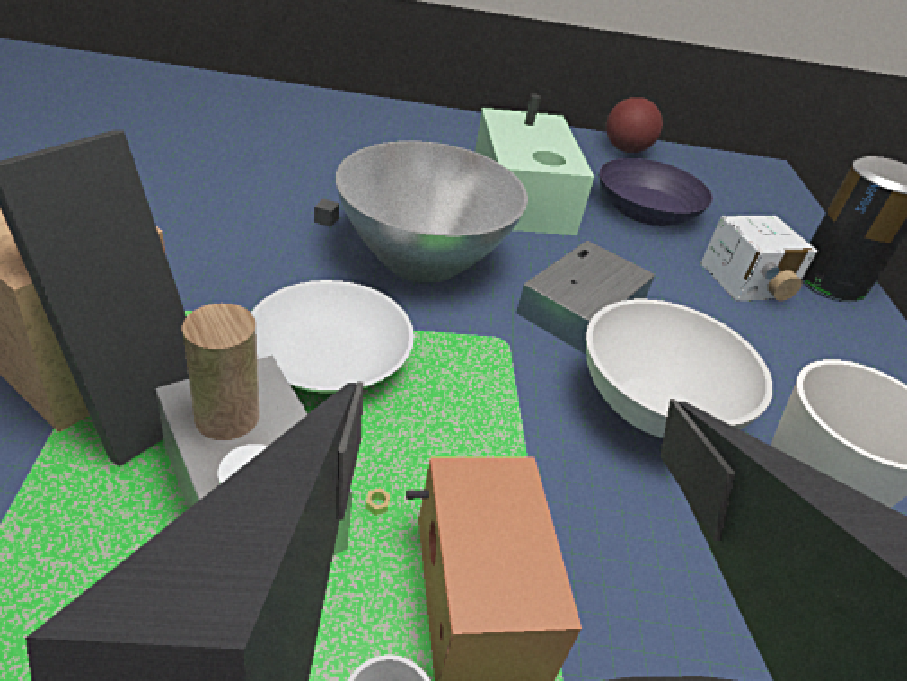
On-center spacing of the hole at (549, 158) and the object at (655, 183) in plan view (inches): 5.4
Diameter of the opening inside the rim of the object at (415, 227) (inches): 6.1
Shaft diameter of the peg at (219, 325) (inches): 1.3
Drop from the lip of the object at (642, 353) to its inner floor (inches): 1.9
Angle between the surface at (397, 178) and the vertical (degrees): 29
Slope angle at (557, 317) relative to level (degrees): 90
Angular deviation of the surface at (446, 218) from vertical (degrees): 37
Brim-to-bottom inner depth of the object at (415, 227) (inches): 3.0
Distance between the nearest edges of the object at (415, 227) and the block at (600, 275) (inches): 1.5
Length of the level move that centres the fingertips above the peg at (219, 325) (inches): 7.0
